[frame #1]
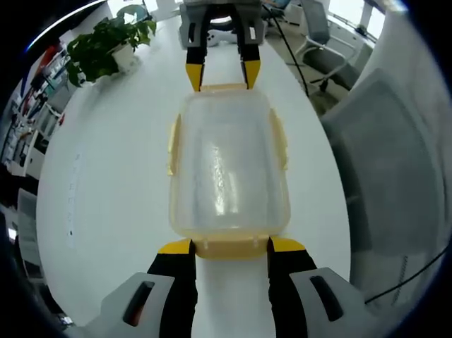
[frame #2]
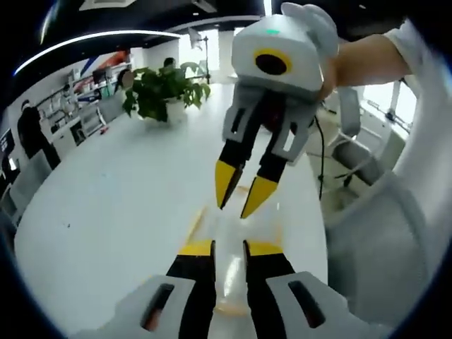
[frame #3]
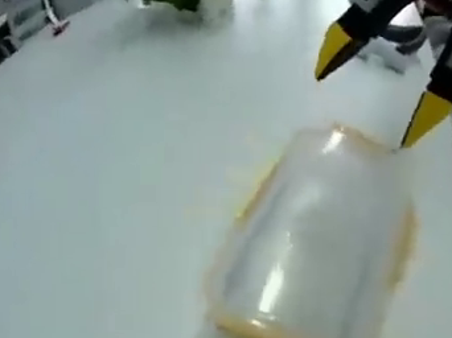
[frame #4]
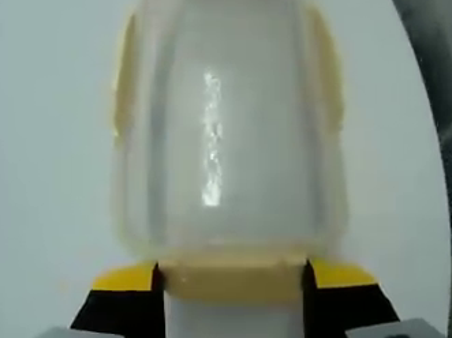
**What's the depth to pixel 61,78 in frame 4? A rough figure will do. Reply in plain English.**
I'd estimate 21 centimeters.

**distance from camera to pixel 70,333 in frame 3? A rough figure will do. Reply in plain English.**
Around 18 centimeters.

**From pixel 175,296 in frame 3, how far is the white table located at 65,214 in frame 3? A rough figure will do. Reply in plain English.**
It's about 15 centimeters.

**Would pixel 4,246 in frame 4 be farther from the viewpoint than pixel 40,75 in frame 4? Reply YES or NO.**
NO.

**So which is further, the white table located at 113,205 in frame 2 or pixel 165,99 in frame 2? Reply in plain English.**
I think pixel 165,99 in frame 2.

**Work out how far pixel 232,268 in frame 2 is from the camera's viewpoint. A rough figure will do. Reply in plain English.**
Roughly 19 centimeters from the viewpoint.

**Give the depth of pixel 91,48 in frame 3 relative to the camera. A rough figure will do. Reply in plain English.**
Looks like 55 centimeters.

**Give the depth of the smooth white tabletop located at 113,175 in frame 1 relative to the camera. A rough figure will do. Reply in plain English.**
Roughly 22 centimeters from the viewpoint.

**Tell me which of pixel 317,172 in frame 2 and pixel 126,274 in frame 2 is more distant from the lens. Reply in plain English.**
Pixel 317,172 in frame 2 is deeper.

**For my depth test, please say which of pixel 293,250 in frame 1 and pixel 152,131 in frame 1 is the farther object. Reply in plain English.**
Pixel 152,131 in frame 1, it's more distant.

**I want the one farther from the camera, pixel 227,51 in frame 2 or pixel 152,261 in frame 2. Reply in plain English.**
Farther: pixel 227,51 in frame 2

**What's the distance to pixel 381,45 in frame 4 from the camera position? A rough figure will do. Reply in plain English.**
It's about 20 centimeters away.

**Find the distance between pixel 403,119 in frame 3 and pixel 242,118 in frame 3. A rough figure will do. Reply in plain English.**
Around 24 centimeters, point to point.

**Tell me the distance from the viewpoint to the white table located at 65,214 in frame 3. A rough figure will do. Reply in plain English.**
That's 26 centimeters.

